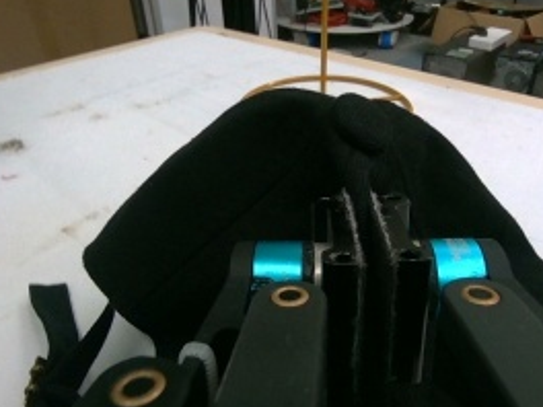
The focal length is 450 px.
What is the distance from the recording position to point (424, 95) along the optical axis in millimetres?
426

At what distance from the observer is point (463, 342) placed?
61mm

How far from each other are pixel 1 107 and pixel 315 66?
32.3 centimetres

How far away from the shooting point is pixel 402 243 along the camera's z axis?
0.271 feet

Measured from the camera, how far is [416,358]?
8.2cm

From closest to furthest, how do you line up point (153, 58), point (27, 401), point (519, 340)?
point (519, 340), point (27, 401), point (153, 58)

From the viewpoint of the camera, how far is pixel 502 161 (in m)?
0.317

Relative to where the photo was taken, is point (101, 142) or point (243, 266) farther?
point (101, 142)

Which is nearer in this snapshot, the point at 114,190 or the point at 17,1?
the point at 114,190

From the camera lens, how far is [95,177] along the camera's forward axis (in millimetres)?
328

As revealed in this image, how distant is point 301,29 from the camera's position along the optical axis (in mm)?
2658

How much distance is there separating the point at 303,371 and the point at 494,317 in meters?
0.030

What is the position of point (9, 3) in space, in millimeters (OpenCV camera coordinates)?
(-916, -705, 1652)

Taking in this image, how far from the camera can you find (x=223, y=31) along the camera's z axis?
662 millimetres

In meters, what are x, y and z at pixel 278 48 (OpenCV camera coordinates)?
(0.011, -0.203, 0.586)

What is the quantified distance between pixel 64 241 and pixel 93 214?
27 mm

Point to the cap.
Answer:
(286,167)

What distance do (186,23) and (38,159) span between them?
1719 millimetres
